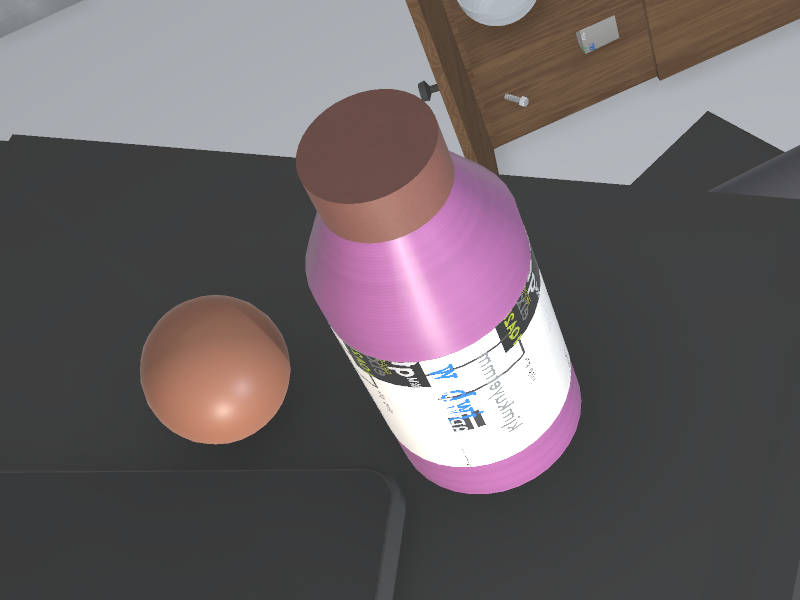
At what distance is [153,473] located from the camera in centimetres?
36.7

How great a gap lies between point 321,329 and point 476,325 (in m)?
0.107

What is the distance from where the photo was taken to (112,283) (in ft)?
1.387

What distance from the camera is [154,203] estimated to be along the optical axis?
0.437 meters

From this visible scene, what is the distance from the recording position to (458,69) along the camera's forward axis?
1983 millimetres

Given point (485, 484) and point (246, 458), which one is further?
point (246, 458)

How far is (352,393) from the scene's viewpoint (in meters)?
0.374

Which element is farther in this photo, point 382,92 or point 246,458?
point 246,458

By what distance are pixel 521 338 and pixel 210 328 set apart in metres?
0.088

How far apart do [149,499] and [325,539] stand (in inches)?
2.09

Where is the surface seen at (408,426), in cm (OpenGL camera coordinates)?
(0.2, -3.0, -32.4)

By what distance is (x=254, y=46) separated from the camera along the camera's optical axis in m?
2.607

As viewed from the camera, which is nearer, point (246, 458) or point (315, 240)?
point (315, 240)

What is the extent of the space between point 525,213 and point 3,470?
164 mm

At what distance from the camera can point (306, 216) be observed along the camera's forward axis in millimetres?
416

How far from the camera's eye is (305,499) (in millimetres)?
349

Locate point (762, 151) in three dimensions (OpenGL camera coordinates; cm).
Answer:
(29.8, 12.2, -112.4)
